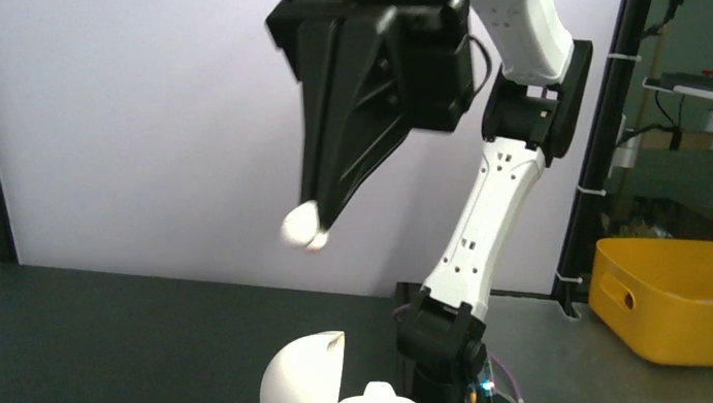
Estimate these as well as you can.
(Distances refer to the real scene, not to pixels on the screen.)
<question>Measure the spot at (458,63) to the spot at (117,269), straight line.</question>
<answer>82.7 cm</answer>
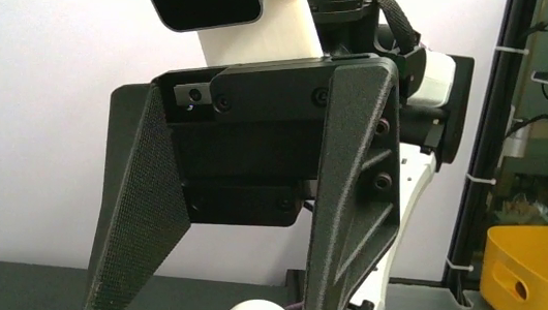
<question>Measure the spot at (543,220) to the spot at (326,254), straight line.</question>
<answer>324.0 cm</answer>
